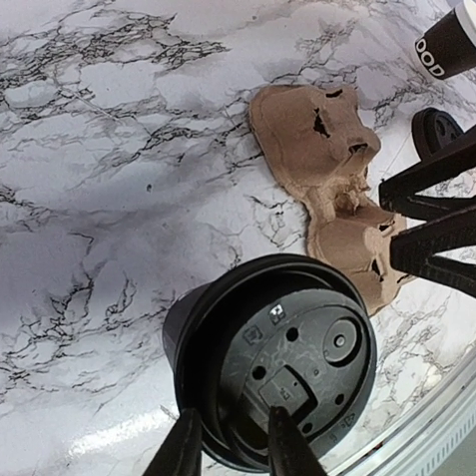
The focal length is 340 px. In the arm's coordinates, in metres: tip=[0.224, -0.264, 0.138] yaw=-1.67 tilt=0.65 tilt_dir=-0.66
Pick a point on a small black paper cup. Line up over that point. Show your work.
Small black paper cup: pixel (463, 40)
Spot straight below the gripper: (226, 413)
Offset right in the image: about 0.307 m
Offset up in the image: about 0.304 m
Image right, in the arm's axes = (cos(yaw), sin(yaw)) = (cos(-1.67), sin(-1.67)) = (-0.099, -0.995)
Image up, in the arm's axes = (-sin(yaw), cos(yaw)) = (0.995, -0.099)
Move = offset right * image right + offset up * image up = 0.307 * (-0.099, -0.995) + 0.304 * (0.995, -0.099) = (0.272, -0.336) m
New position = tip + move = (0.224, -0.264) + (0.272, -0.336) = (0.496, -0.600) m
Distance to move = sqrt(0.272^2 + (-0.336)^2) = 0.432 m
Already lined up (within 0.02 m)? 0.432 >= 0.02, so no
